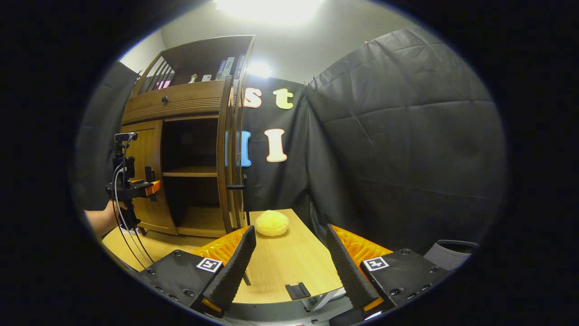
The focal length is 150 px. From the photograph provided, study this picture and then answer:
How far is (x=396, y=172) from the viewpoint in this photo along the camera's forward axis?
1.667ft

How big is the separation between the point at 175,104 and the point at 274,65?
149.8 cm

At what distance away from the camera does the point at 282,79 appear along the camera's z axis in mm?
1373

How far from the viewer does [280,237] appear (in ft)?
2.126

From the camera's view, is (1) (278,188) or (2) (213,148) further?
(1) (278,188)

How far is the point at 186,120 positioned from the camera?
0.400 meters

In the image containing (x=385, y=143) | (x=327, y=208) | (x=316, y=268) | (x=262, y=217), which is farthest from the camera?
(x=327, y=208)

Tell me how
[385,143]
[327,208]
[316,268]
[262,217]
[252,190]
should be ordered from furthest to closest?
[252,190], [327,208], [262,217], [385,143], [316,268]

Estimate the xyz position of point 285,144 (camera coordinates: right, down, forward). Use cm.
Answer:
(-4.9, -22.7, 131.8)

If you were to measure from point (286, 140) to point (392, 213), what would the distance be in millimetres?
1075

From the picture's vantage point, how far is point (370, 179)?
0.656 m

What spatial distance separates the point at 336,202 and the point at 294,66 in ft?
5.812

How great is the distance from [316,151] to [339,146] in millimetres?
273

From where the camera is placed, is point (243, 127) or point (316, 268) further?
point (243, 127)

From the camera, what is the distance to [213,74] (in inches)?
24.08

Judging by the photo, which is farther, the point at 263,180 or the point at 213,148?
the point at 263,180

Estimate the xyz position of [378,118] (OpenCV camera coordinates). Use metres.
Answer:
(0.423, -0.261, 0.580)

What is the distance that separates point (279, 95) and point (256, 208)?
126.5 cm

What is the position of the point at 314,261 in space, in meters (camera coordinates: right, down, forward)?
(0.090, 0.414, 0.443)

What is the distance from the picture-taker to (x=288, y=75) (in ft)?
4.616

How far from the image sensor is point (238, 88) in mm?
435

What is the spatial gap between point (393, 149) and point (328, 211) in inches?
26.01

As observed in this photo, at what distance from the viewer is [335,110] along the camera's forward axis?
91.8 centimetres
